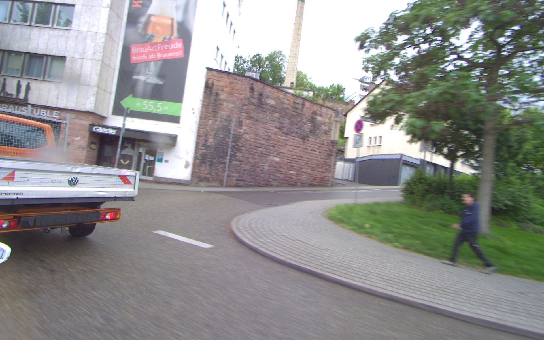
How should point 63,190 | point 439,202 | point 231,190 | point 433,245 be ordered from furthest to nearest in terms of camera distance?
point 231,190, point 439,202, point 433,245, point 63,190

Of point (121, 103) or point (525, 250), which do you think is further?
point (121, 103)

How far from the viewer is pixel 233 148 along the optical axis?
1818 centimetres

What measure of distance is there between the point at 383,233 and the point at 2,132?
8489 millimetres

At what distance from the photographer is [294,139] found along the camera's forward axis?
67.1 ft

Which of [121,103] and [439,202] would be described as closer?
[439,202]

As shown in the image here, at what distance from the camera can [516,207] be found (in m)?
12.6

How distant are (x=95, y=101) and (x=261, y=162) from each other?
36.2 feet

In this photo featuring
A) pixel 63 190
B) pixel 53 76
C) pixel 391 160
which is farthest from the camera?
pixel 391 160

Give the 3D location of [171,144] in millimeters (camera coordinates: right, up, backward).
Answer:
(-6526, 2007, -17874)

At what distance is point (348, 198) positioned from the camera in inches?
617

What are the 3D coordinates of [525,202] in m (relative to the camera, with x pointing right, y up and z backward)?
(11.21, -1.06, -12.41)

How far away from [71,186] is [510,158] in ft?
53.7

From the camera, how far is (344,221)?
8.94 metres

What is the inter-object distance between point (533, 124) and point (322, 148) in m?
16.2

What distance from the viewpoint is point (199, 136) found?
17826 mm

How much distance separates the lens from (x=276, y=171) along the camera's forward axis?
65.2 feet

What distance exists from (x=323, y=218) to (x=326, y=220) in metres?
0.18

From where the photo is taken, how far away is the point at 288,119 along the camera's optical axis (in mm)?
20116

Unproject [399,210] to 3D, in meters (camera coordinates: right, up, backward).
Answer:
(5.25, -1.31, -11.58)

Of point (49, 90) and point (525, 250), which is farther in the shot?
point (49, 90)

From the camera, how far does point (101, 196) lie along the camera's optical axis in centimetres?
375

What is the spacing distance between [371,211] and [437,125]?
184 inches
